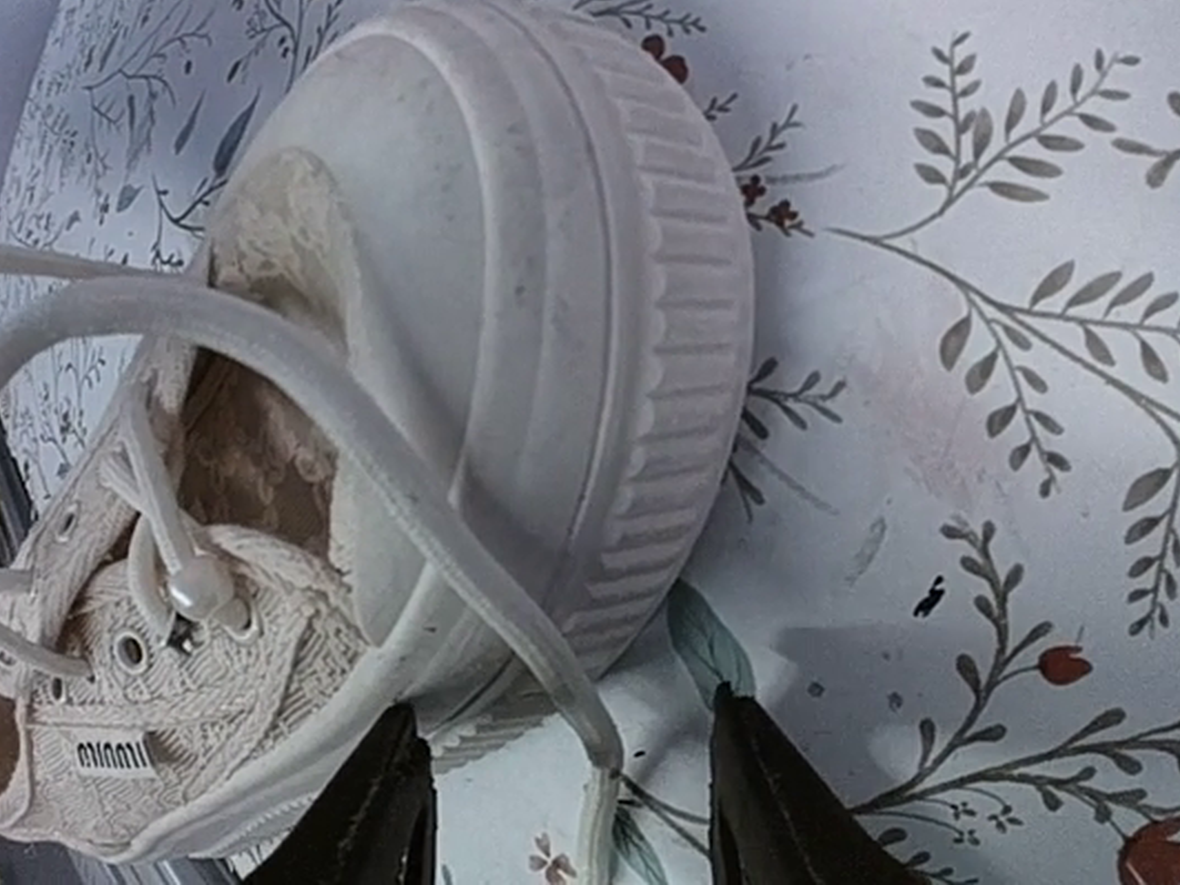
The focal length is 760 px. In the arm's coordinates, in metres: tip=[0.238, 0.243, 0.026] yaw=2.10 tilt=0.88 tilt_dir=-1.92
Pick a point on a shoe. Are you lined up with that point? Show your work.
Shoe: pixel (407, 458)
Going straight down, the gripper lands at: (609, 719)
Error right in the picture ≈ 0.007 m (measured parallel to the ground, though from here the point appears left of the landing spot)
Error up in the picture ≈ 0.038 m
Picture right, in the arm's axes = (cos(yaw), sin(yaw)) = (cos(2.10), sin(2.10)) = (-0.505, 0.863)
Picture up, in the arm's axes = (-sin(yaw), cos(yaw)) = (-0.863, -0.505)
Move = error right * picture right + error up * picture up = 0.007 * (-0.505, 0.863) + 0.038 * (-0.863, -0.505) = (-0.036, -0.013) m
Goal = tip + move = (0.238, 0.243) + (-0.036, -0.013) = (0.202, 0.230) m
Distance to move = sqrt((-0.036)^2 + (-0.013)^2) = 0.038 m
Lined up (within 0.02 m)? 0.038 >= 0.02, so no
